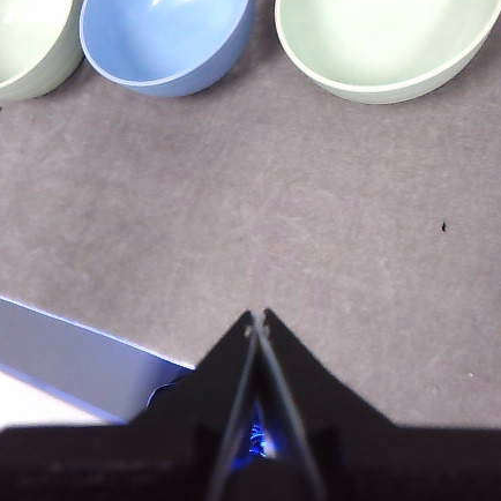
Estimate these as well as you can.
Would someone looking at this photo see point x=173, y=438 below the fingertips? Yes.
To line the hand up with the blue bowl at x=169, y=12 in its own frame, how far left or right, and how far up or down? Left 2.9 inches, then up 3.1 inches.
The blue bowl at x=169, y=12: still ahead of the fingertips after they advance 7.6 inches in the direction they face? Yes.
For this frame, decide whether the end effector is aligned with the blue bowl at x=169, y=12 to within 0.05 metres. No.
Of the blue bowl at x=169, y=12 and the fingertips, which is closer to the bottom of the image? The fingertips.
